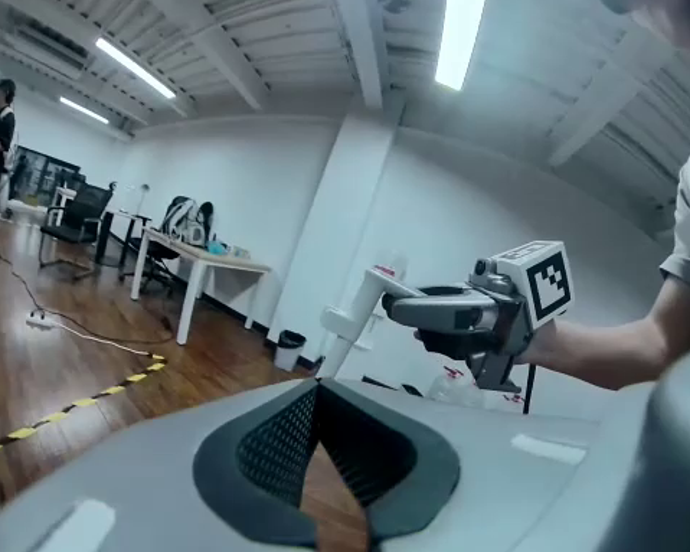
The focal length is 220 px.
Is point column 480, row 281 less than 50cm from the camera?
A: Yes B: No
A

What's the distance to point column 349, row 84 from the camera position?
A: 425cm B: 204cm
B

Point column 215, row 141 is it farther from camera than point column 265, row 345?
A: Yes B: No
A

Which has the larger depth value, point column 136, row 186 or point column 316, row 265?
A: point column 316, row 265 B: point column 136, row 186
B

Report the depth value at point column 213, row 307.
A: 243cm B: 135cm C: 780cm D: 435cm
A

Between point column 136, row 186 and point column 480, row 281, what's the distance?
A: 547cm B: 355cm
A

Next, the distance between point column 349, row 84 and point column 316, row 265.
A: 214cm B: 73cm C: 125cm
A

How far apart, point to point, are point column 265, row 345 and point column 213, row 307?
A: 97cm B: 55cm
A

